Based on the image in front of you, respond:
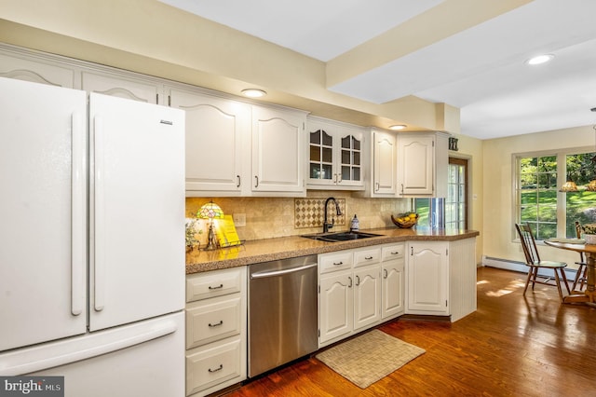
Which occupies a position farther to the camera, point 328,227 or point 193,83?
point 328,227

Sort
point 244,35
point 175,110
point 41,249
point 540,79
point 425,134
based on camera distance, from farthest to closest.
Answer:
point 425,134, point 540,79, point 244,35, point 175,110, point 41,249

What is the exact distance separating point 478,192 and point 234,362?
5558 mm

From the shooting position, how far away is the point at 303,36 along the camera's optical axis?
7.19 ft

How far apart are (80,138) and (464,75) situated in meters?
2.53

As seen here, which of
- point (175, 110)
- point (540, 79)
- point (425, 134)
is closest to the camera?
point (175, 110)

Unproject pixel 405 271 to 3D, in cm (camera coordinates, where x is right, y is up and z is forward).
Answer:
(116, -79, 322)

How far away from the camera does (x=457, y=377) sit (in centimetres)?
222

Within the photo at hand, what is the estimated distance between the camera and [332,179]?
10.3 feet

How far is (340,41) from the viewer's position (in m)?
2.27

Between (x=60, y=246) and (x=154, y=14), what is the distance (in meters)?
1.39

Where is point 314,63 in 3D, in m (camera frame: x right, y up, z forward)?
(0.14, 1.13, 2.52)

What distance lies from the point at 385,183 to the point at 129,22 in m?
2.88

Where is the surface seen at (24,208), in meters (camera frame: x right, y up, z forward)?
(-1.11, -0.04, 1.21)

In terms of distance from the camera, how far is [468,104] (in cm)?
371

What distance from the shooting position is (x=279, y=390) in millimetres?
2072

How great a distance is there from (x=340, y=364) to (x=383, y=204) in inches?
86.5

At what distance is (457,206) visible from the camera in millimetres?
5395

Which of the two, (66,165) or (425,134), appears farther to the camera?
(425,134)

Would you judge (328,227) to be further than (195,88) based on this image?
Yes

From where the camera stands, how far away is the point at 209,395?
1.93m

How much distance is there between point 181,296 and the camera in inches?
64.4

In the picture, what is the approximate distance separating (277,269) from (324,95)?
59.6 inches
